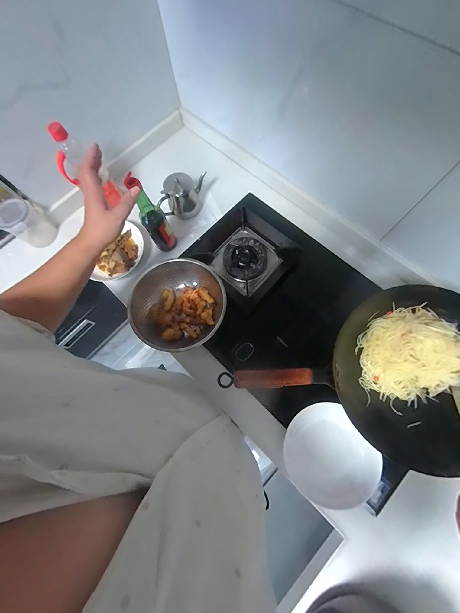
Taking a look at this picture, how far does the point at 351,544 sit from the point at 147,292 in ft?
2.442

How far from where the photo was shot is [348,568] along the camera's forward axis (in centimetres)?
49.6

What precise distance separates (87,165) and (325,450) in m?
0.732

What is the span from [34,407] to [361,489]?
60.3 centimetres

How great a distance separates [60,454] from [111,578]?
86 millimetres

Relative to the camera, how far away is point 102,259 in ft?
2.364

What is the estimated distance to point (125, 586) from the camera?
15.2 cm

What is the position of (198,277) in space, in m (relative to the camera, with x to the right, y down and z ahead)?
(-0.090, -0.083, 0.673)

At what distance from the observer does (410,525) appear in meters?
0.492

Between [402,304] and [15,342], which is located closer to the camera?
[15,342]

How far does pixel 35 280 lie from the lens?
38.3cm

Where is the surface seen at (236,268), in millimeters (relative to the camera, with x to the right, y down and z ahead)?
(19, -106, 662)

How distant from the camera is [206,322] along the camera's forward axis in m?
0.637

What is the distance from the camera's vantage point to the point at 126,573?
15.7 centimetres

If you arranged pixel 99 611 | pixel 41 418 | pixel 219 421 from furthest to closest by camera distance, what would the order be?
pixel 219 421, pixel 41 418, pixel 99 611

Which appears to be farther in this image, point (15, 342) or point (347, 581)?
point (347, 581)

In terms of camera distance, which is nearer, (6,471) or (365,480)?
(6,471)

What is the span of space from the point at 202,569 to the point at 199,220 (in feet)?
2.462

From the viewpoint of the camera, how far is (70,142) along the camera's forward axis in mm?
586

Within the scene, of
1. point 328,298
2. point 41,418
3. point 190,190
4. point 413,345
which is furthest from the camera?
point 328,298

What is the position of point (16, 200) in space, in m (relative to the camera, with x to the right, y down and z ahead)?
(-0.621, -0.307, 0.690)

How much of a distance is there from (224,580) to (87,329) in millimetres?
1218

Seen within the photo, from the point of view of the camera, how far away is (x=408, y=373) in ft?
1.559
